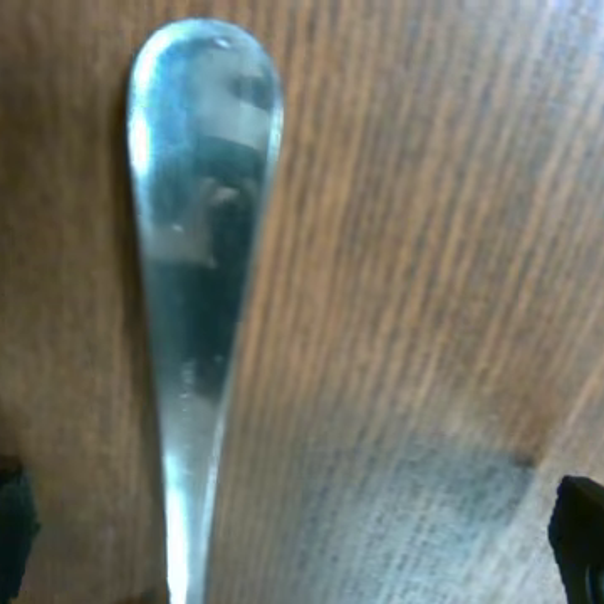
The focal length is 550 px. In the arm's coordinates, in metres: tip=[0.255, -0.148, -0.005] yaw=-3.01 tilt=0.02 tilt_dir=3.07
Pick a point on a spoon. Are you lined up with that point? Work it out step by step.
Spoon: at (205, 94)
Where the gripper would land: (287, 475)
Offset right in the picture ≈ -0.011 m
Offset up in the picture ≈ 0.066 m
Picture right, in the arm's axes = (cos(yaw), sin(yaw)) = (cos(-3.01), sin(-3.01)) = (-0.991, -0.131)
Picture up, in the arm's axes = (-sin(yaw), cos(yaw)) = (0.131, -0.991)
Move = offset right · picture right + offset up · picture up = -0.011 · (-0.991, -0.131) + 0.066 · (0.131, -0.991) = (0.020, -0.064) m
Goal = tip + move = (0.255, -0.148) + (0.020, -0.064) = (0.275, -0.212) m
Length of the move = √(0.020² + (-0.064)²) = 0.067 m
Lined up (within 0.02 m)? 0.067 ≥ 0.02, so no
